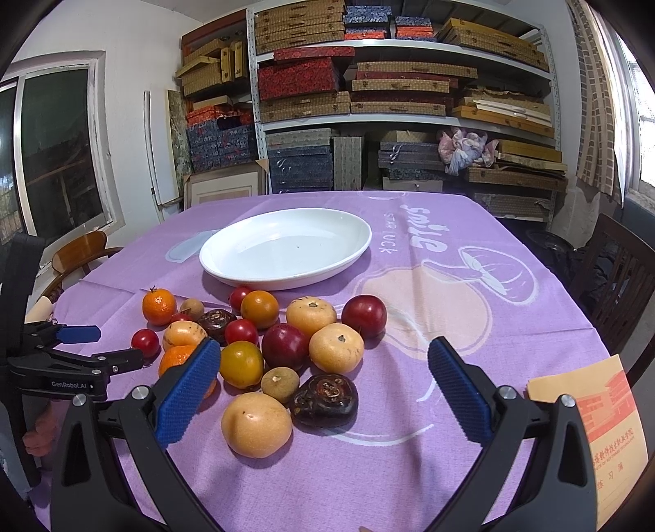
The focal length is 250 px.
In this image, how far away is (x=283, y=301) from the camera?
0.278m

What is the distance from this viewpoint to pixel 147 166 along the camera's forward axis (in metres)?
1.222

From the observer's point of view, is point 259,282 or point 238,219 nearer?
point 259,282

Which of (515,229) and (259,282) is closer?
(259,282)

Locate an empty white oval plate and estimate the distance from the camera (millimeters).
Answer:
(287,250), 387 millimeters

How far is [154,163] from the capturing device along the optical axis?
4.092ft

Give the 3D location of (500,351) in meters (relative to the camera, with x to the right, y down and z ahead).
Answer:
(0.166, 0.077, 0.184)

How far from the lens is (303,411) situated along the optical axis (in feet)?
0.478

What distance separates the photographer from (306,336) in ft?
0.660

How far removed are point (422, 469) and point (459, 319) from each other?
15.9 centimetres

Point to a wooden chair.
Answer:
[80,256]

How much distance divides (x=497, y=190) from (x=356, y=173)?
0.831 meters

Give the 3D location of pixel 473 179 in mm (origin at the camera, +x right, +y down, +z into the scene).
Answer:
(781, -469, 1082)

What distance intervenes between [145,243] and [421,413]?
26.89 inches

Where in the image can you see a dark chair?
[614, 287]

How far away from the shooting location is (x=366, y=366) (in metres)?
0.196

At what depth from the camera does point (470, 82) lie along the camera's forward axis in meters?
1.042

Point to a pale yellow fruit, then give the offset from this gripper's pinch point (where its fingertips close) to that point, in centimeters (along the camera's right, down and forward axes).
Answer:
(257, 424), offset (-3.9, 5.4, -0.7)

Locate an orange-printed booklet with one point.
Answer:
(602, 426)

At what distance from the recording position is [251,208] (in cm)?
65.4

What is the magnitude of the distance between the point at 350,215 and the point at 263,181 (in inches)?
44.52

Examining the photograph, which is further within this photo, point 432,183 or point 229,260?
point 432,183

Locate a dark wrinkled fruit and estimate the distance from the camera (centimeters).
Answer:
[326, 399], 14.9 centimeters
